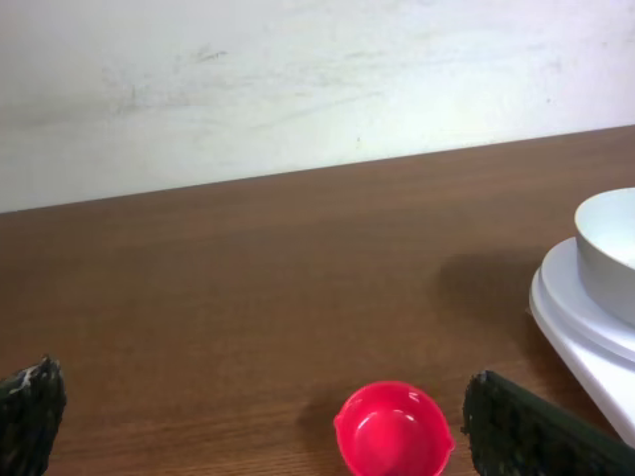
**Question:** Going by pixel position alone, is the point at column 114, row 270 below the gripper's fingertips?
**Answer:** No.

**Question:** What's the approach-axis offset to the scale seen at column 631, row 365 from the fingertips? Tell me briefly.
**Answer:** 11.9 centimeters forward.

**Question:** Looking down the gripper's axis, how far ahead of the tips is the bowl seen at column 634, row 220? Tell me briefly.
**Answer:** Estimated 20.4 centimeters.

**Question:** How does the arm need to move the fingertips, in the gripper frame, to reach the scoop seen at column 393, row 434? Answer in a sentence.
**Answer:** Go 7.0 centimeters right, 13.5 centimeters down and 9.9 centimeters forward.

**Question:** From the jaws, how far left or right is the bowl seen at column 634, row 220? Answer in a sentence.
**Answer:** That's 25.5 centimeters right.

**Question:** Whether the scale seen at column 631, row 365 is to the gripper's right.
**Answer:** yes

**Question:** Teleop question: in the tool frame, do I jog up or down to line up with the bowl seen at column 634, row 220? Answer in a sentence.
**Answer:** For pointing at the bowl seen at column 634, row 220, the required vertical shift in the gripper's frame is down.

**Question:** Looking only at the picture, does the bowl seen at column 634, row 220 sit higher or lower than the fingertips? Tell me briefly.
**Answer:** The bowl seen at column 634, row 220 is higher in the picture.

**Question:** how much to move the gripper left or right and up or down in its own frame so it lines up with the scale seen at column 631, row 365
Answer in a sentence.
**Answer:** To center the scale seen at column 631, row 365 on the tool axis, the gripper moves 20.9 centimeters right and 10.2 centimeters down.

